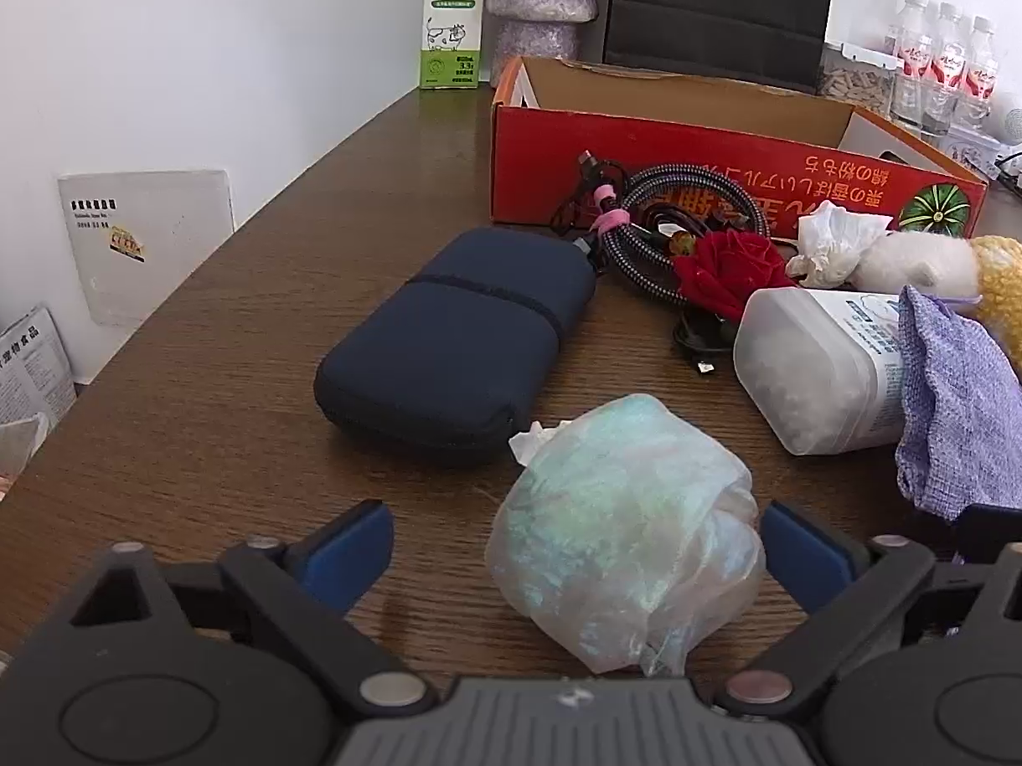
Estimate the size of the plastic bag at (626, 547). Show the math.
True size ≈ 5.6 cm
Edges: (552, 637), (715, 441)
Size in the image = sqrt((715 - 552)^2 + (637 - 441)^2) = 255 px
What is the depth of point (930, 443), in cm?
17.1
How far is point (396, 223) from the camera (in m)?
0.351
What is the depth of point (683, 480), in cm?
12.3
